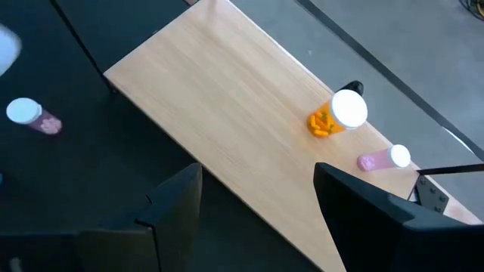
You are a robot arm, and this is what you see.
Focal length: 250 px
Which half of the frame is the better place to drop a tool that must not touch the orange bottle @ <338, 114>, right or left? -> Left.
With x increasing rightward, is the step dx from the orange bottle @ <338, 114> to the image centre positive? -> No.
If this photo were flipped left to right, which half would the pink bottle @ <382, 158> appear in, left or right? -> Left.
